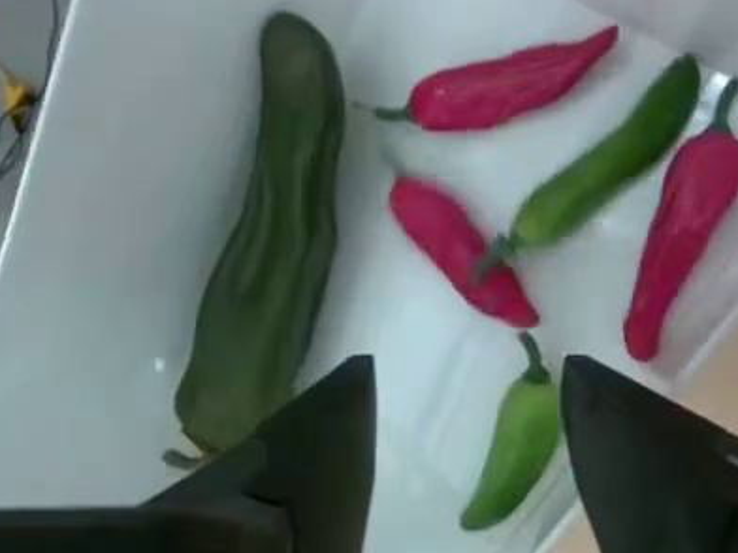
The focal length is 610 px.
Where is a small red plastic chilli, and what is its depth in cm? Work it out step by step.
Location: (705, 173)
Edge pixels: (625, 338), (730, 128)
Span in pixels = √((730 - 625)² + (338 - 128)²) = 235 px
True span ≈ 5.4 cm
Distance = focal length · true span / span in pixels = 610 · 5.4 / 235 = 14.0 cm
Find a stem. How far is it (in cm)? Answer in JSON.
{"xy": [718, 125], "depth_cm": 13.7}
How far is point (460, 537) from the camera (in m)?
0.184
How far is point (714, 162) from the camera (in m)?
0.132
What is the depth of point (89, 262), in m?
0.163
